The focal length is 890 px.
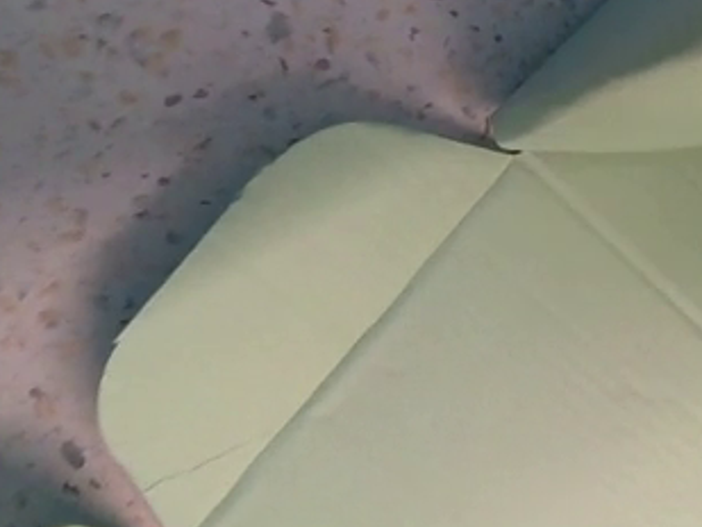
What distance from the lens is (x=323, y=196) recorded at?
0.166 meters

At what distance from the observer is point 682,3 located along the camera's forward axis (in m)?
0.111

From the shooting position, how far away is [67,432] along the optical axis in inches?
6.59

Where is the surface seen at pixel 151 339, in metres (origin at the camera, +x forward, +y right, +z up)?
(0.167, -0.036, -0.014)

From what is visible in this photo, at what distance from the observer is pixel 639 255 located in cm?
17.4

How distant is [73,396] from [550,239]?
0.307 feet

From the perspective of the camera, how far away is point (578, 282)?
0.174m

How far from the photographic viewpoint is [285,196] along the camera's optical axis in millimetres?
166

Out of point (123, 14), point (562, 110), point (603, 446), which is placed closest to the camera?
point (562, 110)

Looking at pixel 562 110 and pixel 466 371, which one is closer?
pixel 562 110

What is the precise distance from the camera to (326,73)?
0.164 m

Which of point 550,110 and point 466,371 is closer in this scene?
point 550,110

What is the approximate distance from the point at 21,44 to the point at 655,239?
122mm

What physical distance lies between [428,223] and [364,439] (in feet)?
0.144

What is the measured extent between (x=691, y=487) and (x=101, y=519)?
0.120 m

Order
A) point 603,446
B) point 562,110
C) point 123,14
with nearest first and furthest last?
1. point 562,110
2. point 123,14
3. point 603,446

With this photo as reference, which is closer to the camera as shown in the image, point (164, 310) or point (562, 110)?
point (562, 110)

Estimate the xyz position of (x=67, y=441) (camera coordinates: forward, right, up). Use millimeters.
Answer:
(168, -51, -32)

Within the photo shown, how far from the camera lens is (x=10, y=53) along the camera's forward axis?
158 millimetres

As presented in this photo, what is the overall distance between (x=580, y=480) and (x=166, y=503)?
83 mm

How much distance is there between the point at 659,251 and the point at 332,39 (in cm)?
7.7

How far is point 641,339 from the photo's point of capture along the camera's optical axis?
0.581ft

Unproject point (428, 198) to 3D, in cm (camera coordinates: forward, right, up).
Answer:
(16.9, 1.5, 1.2)
